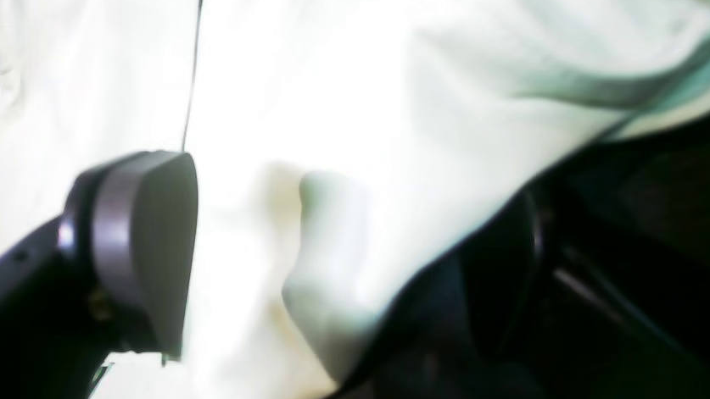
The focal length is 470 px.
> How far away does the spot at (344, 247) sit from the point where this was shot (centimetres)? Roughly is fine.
roughly 14 cm
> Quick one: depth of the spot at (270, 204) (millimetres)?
roughly 157 mm
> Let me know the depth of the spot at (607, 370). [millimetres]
roughly 95 mm
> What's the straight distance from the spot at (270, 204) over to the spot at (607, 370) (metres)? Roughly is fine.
roughly 0.11 m
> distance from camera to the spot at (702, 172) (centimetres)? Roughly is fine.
roughly 9 cm
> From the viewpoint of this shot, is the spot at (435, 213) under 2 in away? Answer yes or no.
no
